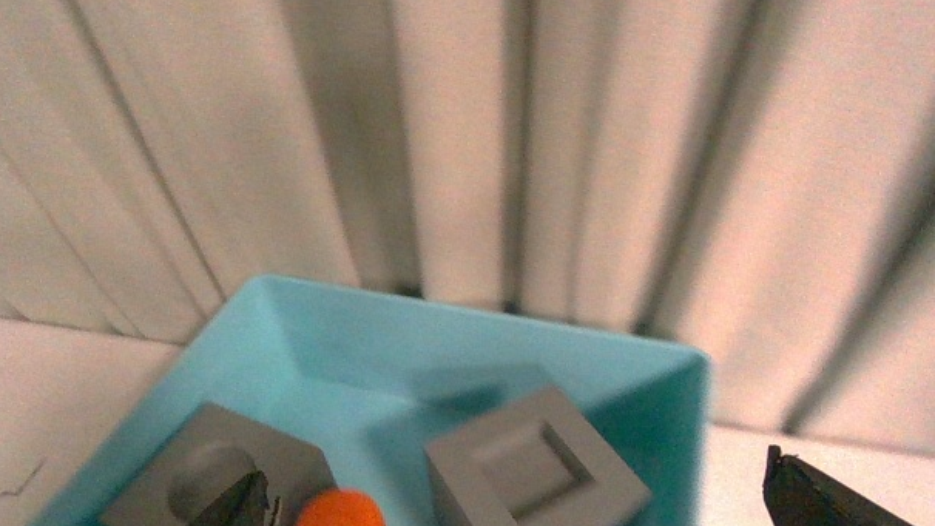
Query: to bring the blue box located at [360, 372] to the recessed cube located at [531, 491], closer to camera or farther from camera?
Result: Closer
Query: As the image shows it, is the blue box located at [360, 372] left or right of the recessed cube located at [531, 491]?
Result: Left
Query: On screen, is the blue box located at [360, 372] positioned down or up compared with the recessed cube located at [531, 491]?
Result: Up
